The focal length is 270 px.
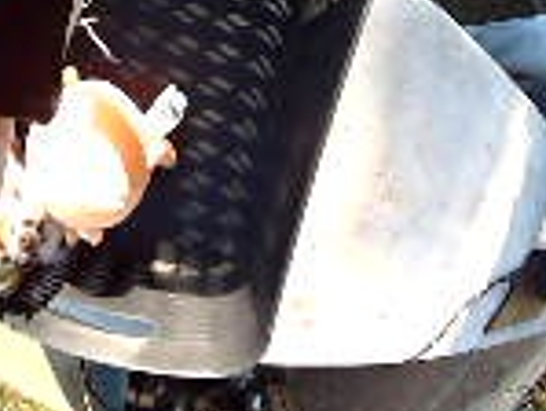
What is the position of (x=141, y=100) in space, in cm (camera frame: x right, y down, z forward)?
(-13.6, -9.5, 25.7)

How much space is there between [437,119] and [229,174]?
28.5cm

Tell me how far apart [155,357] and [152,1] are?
317mm

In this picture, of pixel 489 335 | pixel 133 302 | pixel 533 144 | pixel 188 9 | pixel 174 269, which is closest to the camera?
pixel 188 9

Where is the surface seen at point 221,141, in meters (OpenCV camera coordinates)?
(-0.054, -0.063, 0.282)

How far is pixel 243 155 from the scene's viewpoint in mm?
290

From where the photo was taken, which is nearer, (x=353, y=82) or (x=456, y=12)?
(x=353, y=82)

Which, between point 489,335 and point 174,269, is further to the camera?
point 489,335

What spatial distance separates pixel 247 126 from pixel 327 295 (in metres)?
0.26

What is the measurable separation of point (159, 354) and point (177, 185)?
0.531ft

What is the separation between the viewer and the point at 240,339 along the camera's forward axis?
0.795 feet

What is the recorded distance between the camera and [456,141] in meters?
0.34

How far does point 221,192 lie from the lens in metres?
0.30

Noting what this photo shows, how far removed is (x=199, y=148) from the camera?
0.925ft

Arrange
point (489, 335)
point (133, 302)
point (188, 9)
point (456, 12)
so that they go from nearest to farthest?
1. point (188, 9)
2. point (133, 302)
3. point (489, 335)
4. point (456, 12)

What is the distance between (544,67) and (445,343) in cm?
65.8

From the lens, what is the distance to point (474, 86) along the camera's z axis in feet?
1.03

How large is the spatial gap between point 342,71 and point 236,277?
243 mm

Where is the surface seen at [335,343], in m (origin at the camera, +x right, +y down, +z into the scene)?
(0.092, 0.233, 0.444)

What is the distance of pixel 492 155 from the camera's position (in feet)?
1.19

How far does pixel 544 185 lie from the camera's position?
1.396 feet

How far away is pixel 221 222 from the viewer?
1.028ft

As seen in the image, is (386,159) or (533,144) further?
(533,144)
